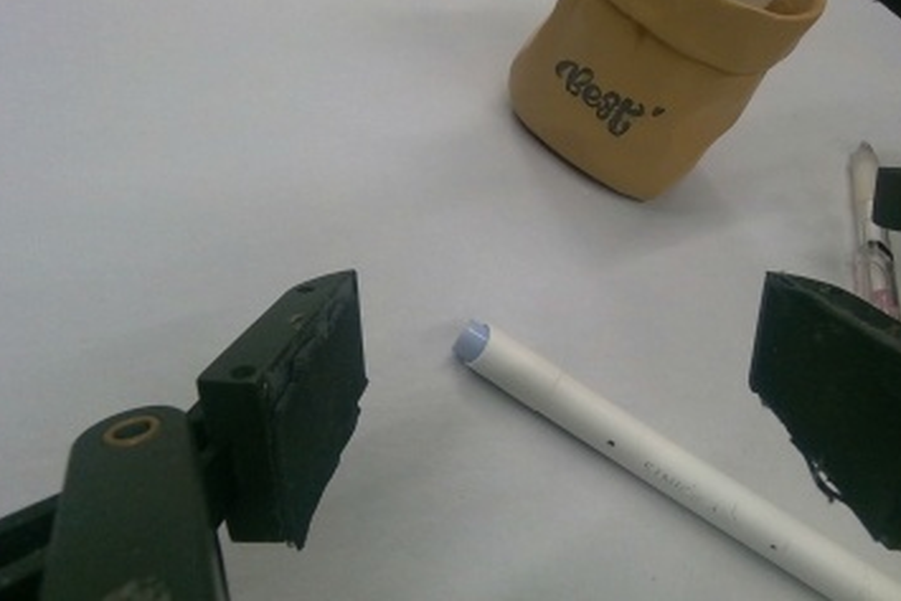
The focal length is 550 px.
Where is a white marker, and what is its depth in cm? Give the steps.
Pixel: (651, 455)
Edge pixels: (672, 497), (697, 457)
Span in pixels = sqrt((697 - 672)**2 + (497 - 457)**2) = 47 px
True span ~ 1.2 cm
Distance from the camera = focal length * true span / span in pixels = 550 * 1.2 / 47 = 14.0 cm
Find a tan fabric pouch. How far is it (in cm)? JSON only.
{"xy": [656, 79], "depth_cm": 17.1}
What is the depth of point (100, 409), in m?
0.118
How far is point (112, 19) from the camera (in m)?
0.186
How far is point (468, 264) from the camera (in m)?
0.171
